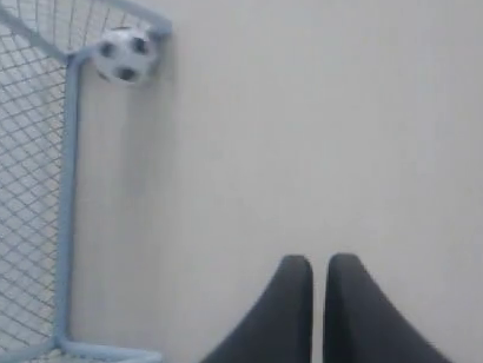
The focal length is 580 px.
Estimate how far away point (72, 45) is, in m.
0.396
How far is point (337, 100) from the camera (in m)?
0.292
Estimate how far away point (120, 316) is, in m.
0.356
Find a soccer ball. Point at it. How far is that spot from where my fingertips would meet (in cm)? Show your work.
Where the fingertips would meet: at (328, 325), depth ≈ 12.0 cm
Soccer ball: at (125, 55), depth ≈ 35.8 cm
Forward = object depth − fingertip depth = 35.8 − 12.0 = 23.8 cm
Right of the fingertips ≈ -12.2 cm
Down from the fingertips ≈ -10.2 cm
Straight-line distance = √(forward² + right² + down²) = √(23.8² + (-12.2)² + (-10.2)²) = 28.6 cm
